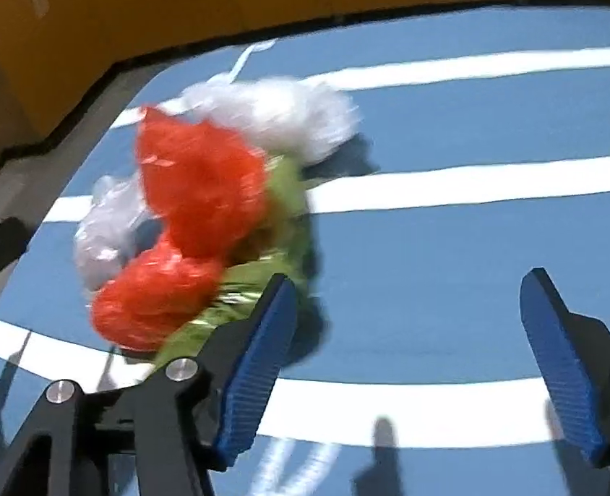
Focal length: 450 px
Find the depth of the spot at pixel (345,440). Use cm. 17.1 cm
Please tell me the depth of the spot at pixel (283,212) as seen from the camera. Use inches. 8.9 in
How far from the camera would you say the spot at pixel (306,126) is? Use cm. 25.3 cm
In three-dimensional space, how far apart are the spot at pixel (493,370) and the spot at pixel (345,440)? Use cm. 6.7 cm
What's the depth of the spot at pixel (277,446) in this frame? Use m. 0.178 m
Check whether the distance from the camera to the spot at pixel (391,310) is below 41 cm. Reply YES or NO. YES
